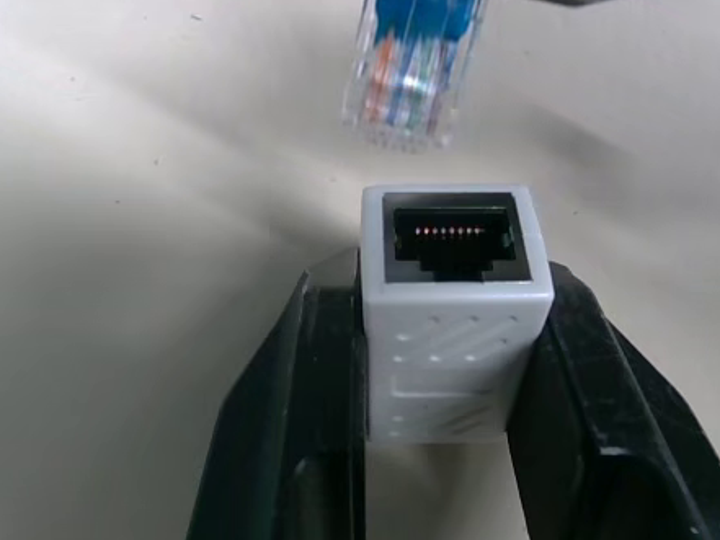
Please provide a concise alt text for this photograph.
A black gripper holds a white network coupler near a clear cable plug on a pale surface.
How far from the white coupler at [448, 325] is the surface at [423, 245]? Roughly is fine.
Taking depth into account, the surface at [423, 245] and the white coupler at [448, 325] are 12 millimetres apart.
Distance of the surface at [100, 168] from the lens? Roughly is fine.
Looking through the camera, the surface at [100, 168] is about 113 millimetres away.
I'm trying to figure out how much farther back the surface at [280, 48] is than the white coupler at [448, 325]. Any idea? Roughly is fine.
In this image, the surface at [280, 48] is behind the white coupler at [448, 325] by roughly 55 millimetres.
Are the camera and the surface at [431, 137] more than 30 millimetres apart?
yes
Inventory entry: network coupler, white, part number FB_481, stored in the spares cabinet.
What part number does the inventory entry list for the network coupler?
FB_481
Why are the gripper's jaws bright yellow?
The gripper's jaws are black, not bright yellow.
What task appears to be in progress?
Connecting a network cable to a coupler
